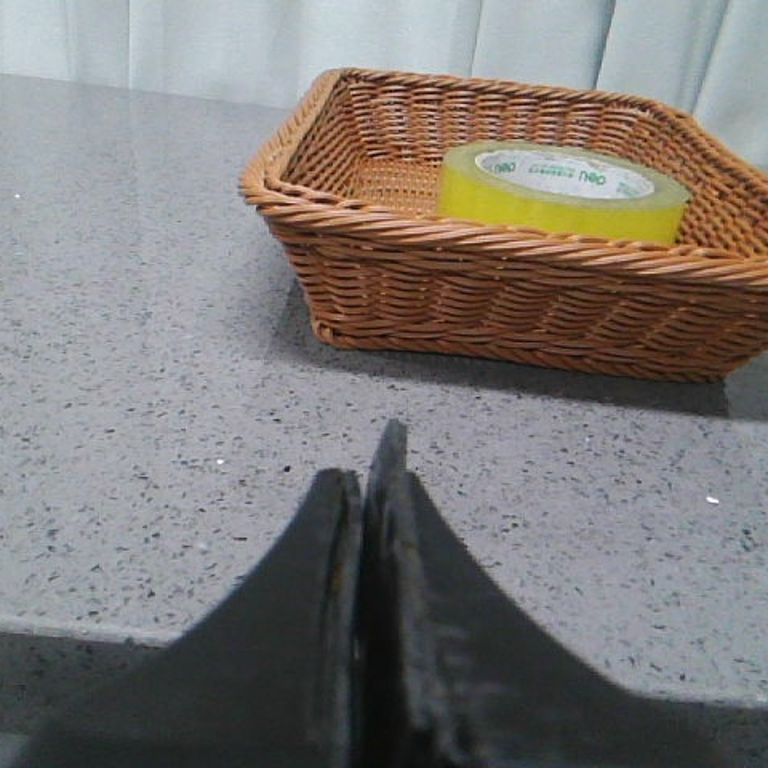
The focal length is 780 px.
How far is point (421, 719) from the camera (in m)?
0.063
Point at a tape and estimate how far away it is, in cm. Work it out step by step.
Location: (495, 183)
Opposite edges: (440, 174), (685, 204)
Apparent size = √((685 − 440)² + (204 − 174)²) = 247 px
Real size ≈ 10.5 cm
Distance = focal length × real size / apparent size = 780 × 10.5 / 247 = 33.2 cm
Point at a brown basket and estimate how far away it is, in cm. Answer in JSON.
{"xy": [396, 276], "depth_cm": 28.3}
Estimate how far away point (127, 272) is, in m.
0.368
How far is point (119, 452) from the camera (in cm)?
24.6
